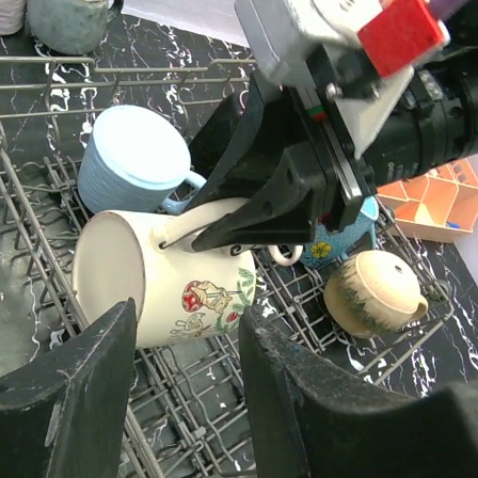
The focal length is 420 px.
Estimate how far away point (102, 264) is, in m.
0.308
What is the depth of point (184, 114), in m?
0.607
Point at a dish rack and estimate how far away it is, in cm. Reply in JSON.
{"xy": [188, 461], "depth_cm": 38.3}
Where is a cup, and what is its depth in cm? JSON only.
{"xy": [192, 296], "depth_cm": 29.1}
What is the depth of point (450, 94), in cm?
20.0
